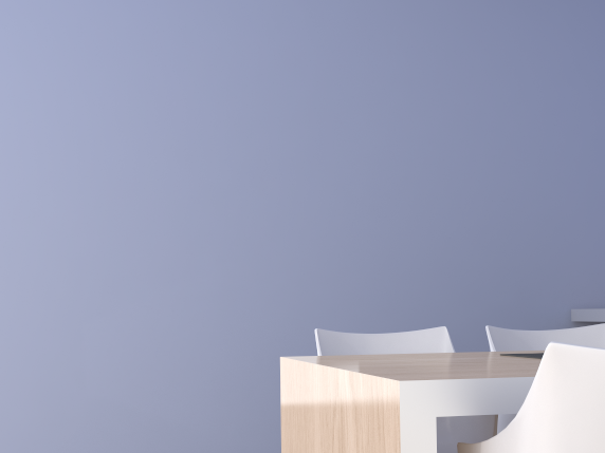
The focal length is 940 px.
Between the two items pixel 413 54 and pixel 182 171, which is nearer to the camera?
pixel 182 171

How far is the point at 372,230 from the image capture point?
4534 millimetres

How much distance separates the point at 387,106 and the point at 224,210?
96cm

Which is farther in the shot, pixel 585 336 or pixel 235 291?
pixel 235 291

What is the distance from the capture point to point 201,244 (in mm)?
4333

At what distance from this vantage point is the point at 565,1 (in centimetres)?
489

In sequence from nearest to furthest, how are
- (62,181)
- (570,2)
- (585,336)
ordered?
(585,336) < (62,181) < (570,2)

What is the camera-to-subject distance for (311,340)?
4.41 metres

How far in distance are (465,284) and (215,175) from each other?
1342 mm

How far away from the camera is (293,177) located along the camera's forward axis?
4.47 metres

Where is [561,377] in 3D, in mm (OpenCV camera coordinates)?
(410, 240, 1482)

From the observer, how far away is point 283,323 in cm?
439

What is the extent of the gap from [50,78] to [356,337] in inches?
81.8

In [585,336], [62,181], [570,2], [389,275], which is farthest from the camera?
[570,2]

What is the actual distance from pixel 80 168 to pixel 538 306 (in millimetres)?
2330

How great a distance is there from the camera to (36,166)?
4.19 metres

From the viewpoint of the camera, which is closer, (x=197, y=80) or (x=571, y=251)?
(x=197, y=80)

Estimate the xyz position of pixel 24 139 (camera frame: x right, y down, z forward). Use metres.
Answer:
(-1.24, -0.39, 4.19)

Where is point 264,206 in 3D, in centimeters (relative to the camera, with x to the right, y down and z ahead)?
(-18, -9, 442)

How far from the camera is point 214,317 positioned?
14.2 feet

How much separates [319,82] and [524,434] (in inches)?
125

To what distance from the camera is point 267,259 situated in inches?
173

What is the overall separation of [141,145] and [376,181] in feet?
3.72
